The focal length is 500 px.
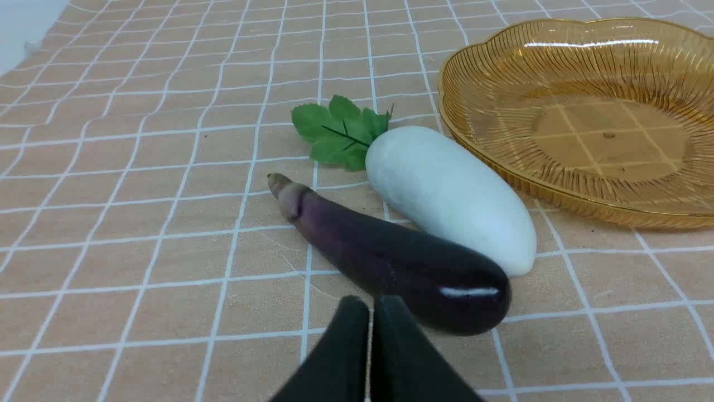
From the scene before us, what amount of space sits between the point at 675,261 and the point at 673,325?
0.044 m

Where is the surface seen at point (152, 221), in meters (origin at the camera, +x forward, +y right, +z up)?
(0.323, -0.132, -0.009)

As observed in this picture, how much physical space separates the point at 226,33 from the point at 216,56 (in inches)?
2.17

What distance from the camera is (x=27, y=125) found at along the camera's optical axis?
1.375 ft

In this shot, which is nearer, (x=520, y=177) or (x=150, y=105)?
(x=520, y=177)

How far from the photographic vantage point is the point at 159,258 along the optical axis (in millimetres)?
298

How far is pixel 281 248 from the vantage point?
0.978ft

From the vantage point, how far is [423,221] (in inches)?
10.73

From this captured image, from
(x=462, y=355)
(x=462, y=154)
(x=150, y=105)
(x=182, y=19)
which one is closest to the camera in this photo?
(x=462, y=355)

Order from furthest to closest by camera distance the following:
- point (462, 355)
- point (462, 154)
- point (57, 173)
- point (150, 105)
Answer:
point (150, 105) > point (57, 173) > point (462, 154) > point (462, 355)

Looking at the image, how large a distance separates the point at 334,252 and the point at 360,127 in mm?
114

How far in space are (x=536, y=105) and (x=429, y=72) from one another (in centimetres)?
10.6

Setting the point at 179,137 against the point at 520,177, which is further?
the point at 179,137

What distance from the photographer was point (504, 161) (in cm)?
33.8

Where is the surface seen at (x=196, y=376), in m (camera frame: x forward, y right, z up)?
(0.240, -0.077, -0.080)

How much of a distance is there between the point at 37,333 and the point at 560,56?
407 millimetres

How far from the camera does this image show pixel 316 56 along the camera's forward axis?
486 millimetres

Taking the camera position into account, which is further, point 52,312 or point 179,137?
point 179,137

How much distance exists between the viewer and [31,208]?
0.339 m

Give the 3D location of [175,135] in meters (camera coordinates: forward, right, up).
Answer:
(0.395, -0.144, 0.056)

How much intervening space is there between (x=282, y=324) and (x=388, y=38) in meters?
0.346

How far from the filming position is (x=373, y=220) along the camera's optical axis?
257 mm

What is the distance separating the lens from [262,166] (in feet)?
1.181
